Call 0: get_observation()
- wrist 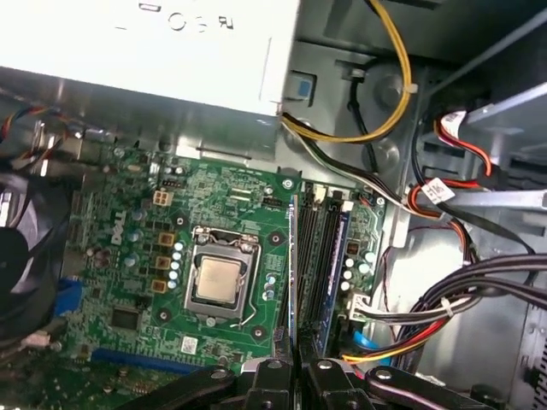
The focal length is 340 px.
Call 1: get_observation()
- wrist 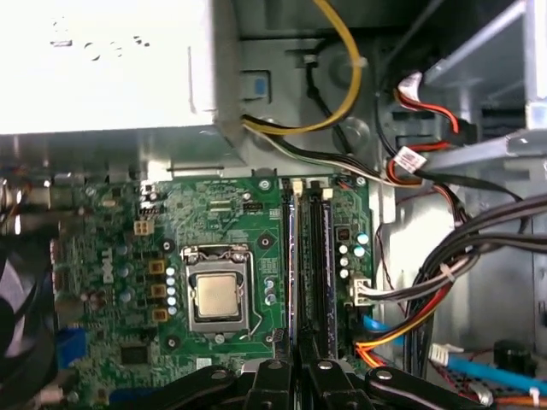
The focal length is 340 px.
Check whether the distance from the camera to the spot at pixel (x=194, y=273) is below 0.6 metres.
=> Yes.
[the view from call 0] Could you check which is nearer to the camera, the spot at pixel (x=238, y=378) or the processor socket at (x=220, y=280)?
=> The spot at pixel (x=238, y=378), I think.
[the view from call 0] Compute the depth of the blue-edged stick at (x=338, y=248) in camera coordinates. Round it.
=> About 0.24 metres from the camera.
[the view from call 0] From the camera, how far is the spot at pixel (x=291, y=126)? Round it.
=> About 0.25 metres.
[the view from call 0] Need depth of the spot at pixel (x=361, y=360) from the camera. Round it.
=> 0.23 metres from the camera.
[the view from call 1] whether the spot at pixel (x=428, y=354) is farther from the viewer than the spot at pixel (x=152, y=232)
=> No.
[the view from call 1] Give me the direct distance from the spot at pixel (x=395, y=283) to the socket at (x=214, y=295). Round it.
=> Approximately 0.14 metres.
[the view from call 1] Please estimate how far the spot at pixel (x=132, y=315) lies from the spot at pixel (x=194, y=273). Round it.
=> The distance is about 0.06 metres.
